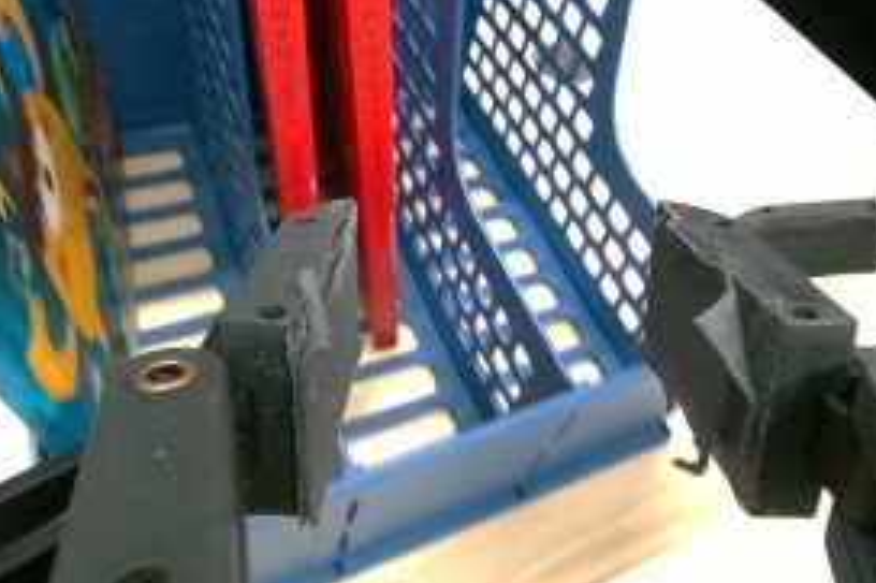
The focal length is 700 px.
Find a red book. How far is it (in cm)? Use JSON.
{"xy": [268, 20], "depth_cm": 16.9}
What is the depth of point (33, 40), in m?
0.223
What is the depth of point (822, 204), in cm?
20.4
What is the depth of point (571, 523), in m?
0.303
